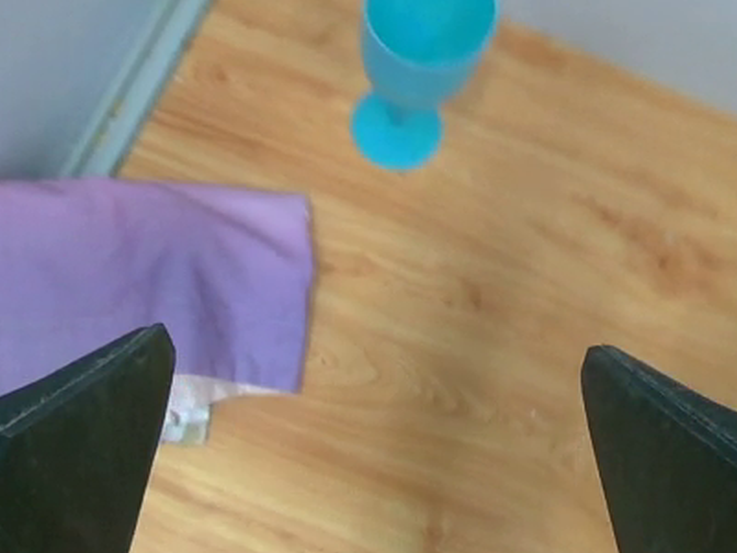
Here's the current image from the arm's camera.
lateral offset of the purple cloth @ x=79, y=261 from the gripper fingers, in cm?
Around 20.5 centimeters left.
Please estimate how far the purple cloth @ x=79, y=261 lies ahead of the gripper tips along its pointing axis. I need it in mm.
227 millimeters more.
